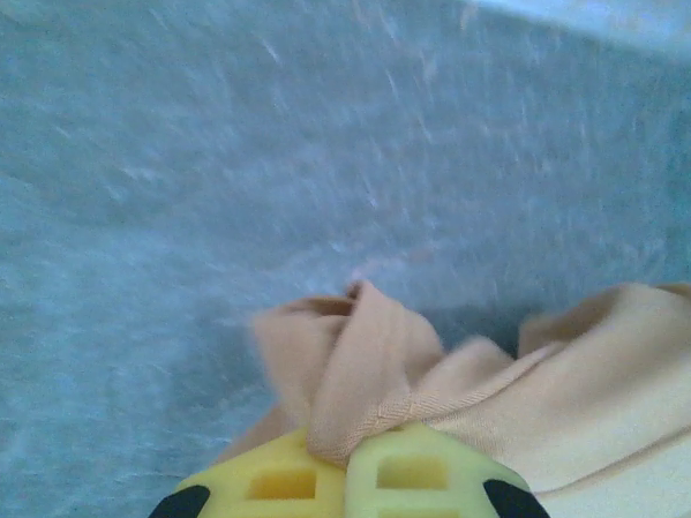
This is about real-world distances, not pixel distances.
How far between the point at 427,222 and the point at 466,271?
53 mm

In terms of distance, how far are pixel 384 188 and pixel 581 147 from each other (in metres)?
0.212

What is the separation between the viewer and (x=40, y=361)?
0.280 metres

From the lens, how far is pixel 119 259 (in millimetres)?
302

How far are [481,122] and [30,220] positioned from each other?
358 mm

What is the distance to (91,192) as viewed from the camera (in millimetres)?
303

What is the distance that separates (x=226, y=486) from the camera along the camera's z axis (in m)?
0.062

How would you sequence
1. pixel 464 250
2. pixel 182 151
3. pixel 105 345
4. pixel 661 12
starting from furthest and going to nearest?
1. pixel 661 12
2. pixel 464 250
3. pixel 182 151
4. pixel 105 345

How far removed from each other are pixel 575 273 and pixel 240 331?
0.298m

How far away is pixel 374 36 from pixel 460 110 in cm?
9.8

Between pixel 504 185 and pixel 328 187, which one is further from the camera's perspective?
pixel 504 185

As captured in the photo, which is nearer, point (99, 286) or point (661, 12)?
point (99, 286)

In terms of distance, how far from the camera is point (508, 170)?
405 millimetres

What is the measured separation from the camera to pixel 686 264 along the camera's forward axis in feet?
1.479

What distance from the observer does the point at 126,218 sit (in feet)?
1.007

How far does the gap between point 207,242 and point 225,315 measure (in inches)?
2.09

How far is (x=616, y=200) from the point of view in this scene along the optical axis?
437 mm

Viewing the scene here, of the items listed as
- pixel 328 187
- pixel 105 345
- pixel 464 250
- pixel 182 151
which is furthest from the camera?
pixel 464 250

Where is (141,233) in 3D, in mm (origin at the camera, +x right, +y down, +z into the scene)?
(-140, -17, 308)

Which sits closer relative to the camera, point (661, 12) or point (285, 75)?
point (285, 75)

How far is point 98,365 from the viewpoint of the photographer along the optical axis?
0.289m

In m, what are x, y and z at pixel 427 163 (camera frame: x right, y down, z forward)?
(0.069, -0.080, 0.382)

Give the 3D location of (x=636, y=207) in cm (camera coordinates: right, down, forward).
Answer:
(28.4, -5.1, 44.3)
